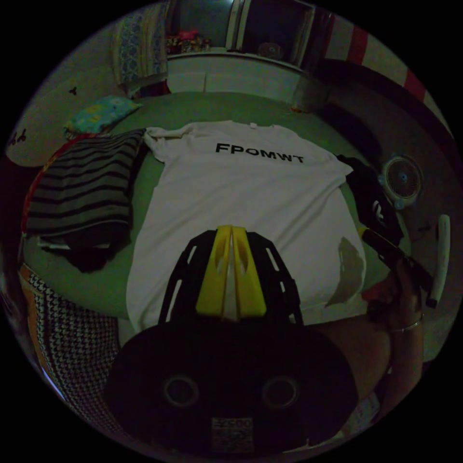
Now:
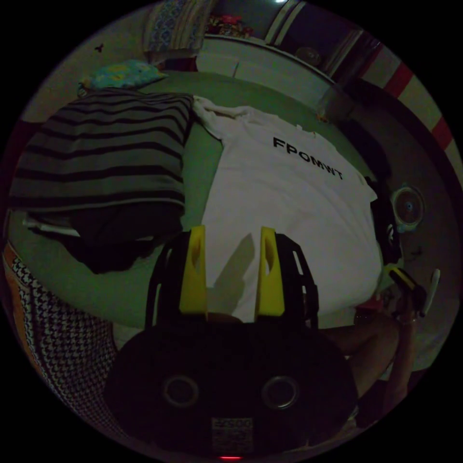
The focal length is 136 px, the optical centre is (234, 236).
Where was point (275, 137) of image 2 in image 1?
[219, 143]
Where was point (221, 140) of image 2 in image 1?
[164, 162]
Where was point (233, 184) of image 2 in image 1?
[167, 197]
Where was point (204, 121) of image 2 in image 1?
[152, 149]
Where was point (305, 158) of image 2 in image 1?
[253, 153]
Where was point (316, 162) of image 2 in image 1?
[267, 153]
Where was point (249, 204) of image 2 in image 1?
[178, 211]
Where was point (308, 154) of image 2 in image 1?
[258, 148]
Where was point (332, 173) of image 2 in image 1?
[288, 160]
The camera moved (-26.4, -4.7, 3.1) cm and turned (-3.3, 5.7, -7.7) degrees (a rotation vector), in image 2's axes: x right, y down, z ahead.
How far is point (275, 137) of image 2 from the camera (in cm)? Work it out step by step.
Same point in image 1: (219, 143)
Lens distortion: too large to triangulate
Depth by eye ≈ 53.0 cm
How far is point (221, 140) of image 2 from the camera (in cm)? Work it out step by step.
Same point in image 1: (164, 162)
Lens distortion: too large to triangulate
Depth by eye ≈ 42.8 cm
